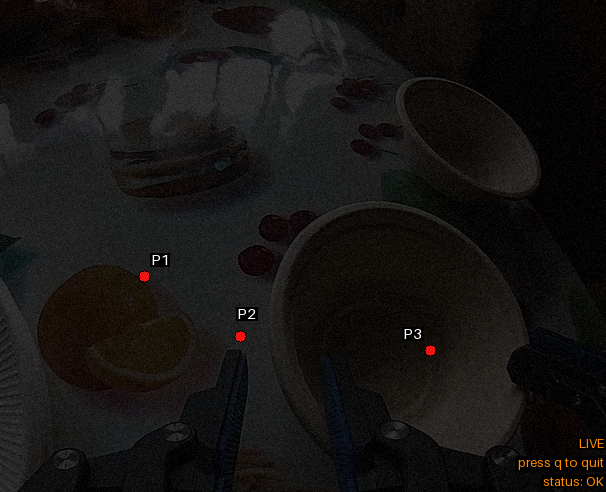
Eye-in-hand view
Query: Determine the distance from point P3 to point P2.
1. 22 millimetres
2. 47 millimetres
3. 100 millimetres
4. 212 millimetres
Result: 3
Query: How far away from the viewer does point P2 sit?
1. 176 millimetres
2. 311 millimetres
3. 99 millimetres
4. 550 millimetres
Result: 1
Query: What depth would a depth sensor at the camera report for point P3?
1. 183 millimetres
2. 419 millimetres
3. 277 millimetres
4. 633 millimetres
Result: 1
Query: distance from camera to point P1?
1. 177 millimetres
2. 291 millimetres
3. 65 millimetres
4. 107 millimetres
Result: 1
